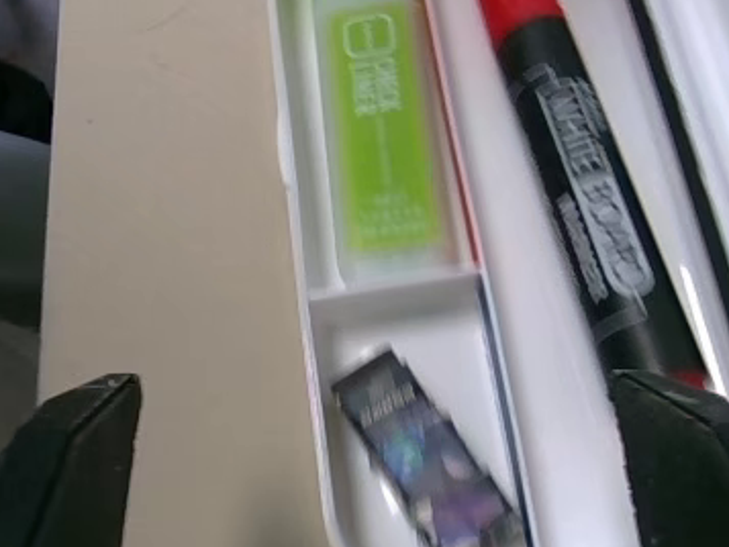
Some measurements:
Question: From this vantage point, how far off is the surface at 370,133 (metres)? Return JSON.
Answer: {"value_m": 0.185}

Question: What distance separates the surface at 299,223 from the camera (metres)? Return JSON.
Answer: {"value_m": 0.185}

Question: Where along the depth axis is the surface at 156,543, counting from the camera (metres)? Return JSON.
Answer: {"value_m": 0.162}

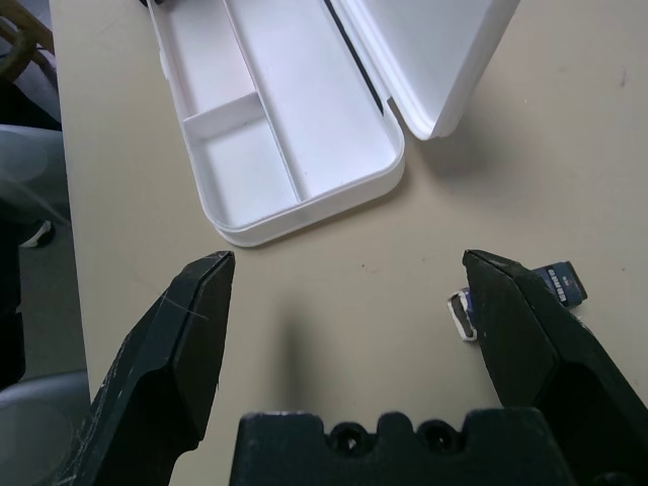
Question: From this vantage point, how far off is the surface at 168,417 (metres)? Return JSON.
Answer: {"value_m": 0.081}

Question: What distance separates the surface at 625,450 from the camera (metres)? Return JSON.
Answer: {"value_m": 0.065}

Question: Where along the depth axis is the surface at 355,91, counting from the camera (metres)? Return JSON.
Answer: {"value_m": 0.187}

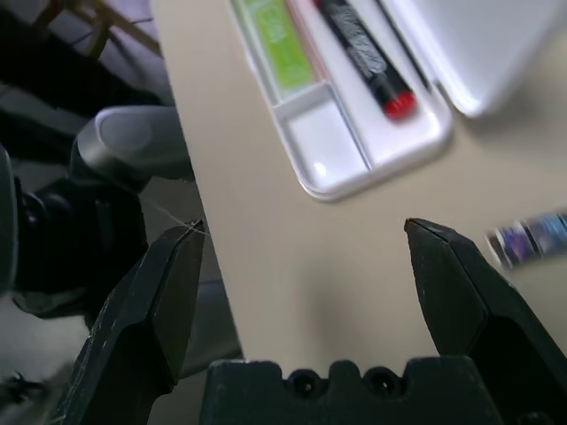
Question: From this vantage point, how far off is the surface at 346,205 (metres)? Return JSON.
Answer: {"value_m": 0.200}

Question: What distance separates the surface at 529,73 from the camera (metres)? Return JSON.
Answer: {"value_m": 0.186}

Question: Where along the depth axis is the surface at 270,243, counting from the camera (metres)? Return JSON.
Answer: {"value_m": 0.208}

